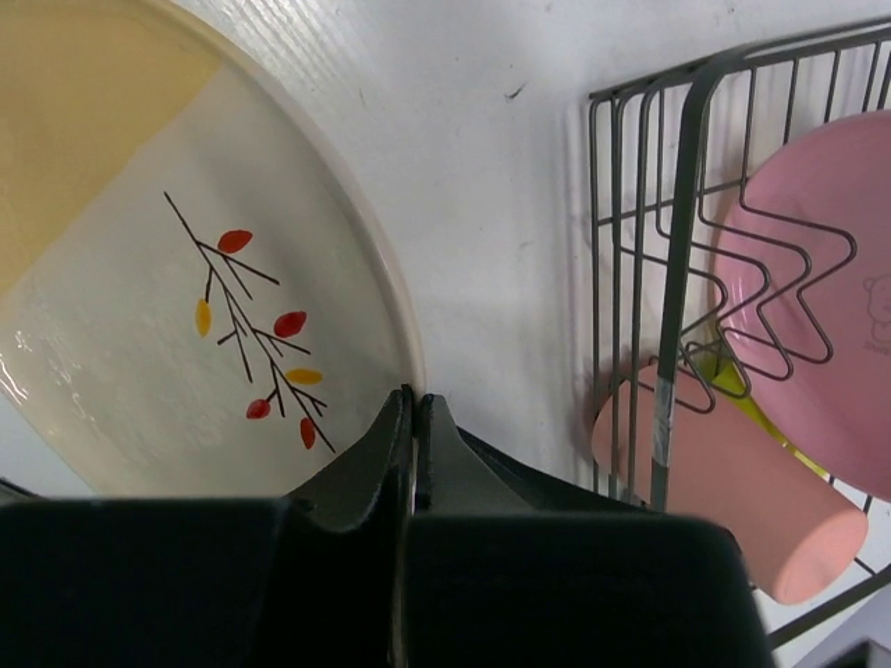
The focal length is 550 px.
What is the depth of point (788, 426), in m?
0.333
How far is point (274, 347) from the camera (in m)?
0.183
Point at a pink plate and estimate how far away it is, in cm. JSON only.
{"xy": [830, 177], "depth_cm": 26.9}
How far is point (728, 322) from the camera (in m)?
0.360
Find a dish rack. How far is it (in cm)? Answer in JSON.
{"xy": [728, 114], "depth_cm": 31.7}
